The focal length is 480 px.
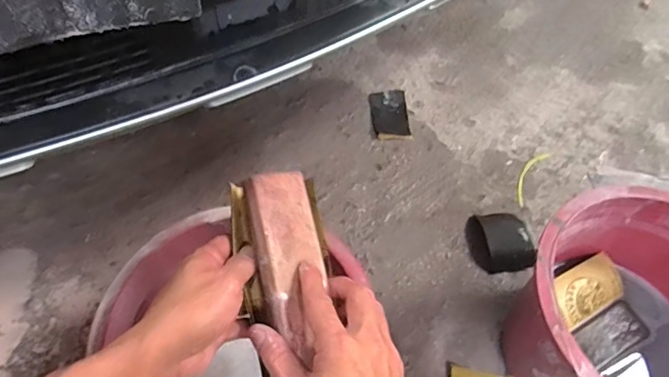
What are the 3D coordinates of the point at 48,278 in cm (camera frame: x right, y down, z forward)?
(-43.7, 13.7, 73.4)

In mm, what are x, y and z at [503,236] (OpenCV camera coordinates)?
(268, 76, 761)

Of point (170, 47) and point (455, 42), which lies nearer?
point (170, 47)

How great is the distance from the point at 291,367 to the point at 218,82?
0.295 meters

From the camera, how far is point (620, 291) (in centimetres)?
64.5

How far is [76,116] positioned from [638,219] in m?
0.660

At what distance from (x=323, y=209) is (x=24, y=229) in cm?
48.7

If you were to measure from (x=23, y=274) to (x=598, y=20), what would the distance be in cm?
130.5

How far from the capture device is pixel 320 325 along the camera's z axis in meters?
0.337

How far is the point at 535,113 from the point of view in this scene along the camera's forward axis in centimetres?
96.2

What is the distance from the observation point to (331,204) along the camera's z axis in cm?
82.0

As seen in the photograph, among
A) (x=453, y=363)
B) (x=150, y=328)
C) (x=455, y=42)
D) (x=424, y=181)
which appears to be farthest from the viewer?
(x=455, y=42)

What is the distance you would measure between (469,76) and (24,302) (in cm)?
89.8

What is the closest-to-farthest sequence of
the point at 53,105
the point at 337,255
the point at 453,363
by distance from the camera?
the point at 53,105 → the point at 337,255 → the point at 453,363

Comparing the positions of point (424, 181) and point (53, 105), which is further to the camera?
point (424, 181)

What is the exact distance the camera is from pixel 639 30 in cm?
114.4

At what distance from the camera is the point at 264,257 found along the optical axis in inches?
14.95

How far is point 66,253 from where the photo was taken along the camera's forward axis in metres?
0.753

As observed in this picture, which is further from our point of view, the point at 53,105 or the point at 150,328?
the point at 53,105

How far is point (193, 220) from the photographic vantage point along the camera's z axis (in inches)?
21.08

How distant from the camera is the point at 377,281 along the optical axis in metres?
0.740

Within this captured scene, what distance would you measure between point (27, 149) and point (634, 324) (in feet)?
2.408

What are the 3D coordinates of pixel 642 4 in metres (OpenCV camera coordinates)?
(0.779, -0.466, 1.215)
